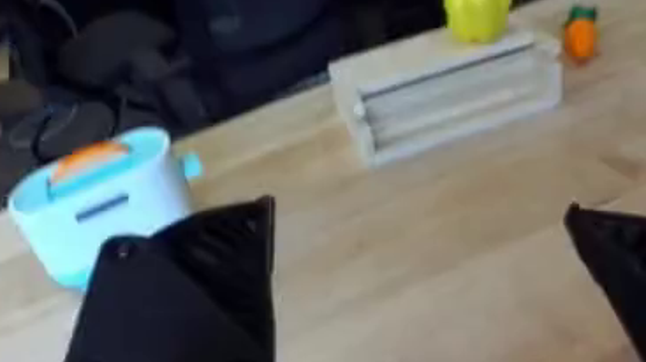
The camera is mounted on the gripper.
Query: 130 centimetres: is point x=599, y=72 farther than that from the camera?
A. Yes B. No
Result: B
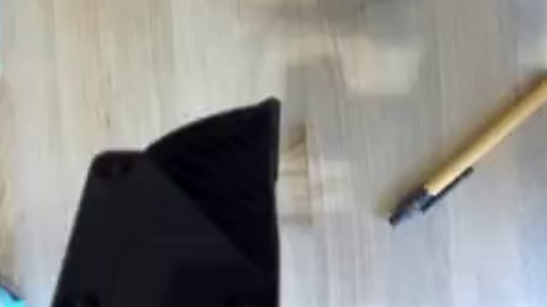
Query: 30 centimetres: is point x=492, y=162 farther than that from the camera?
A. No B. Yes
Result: B
